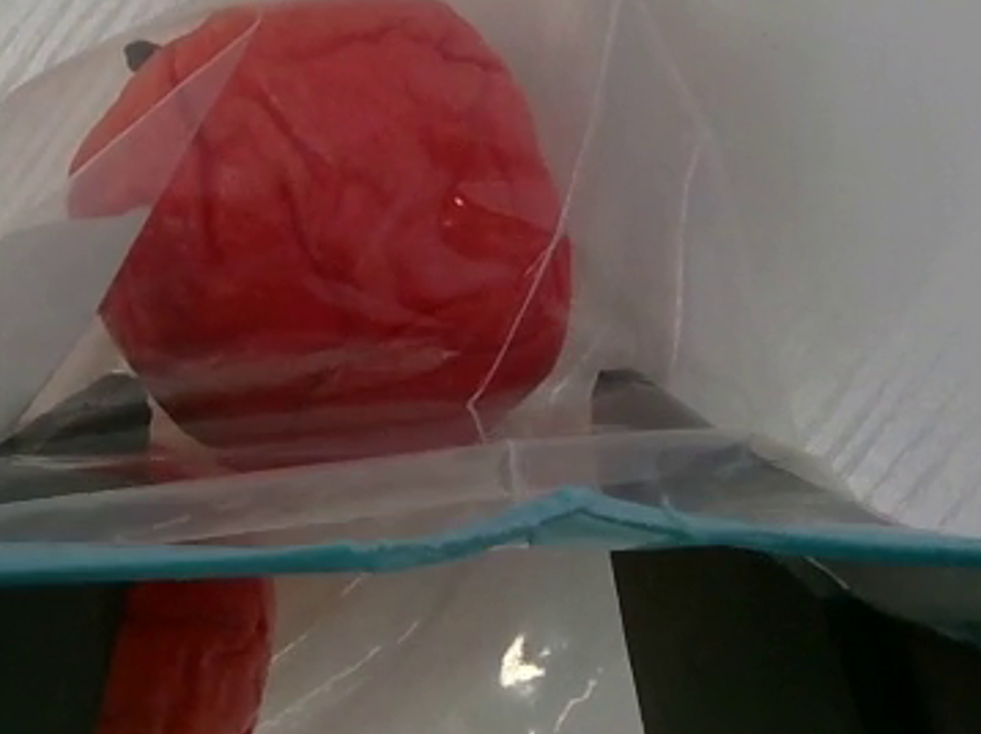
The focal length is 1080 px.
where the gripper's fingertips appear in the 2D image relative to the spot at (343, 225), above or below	below
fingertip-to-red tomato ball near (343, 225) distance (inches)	1.5
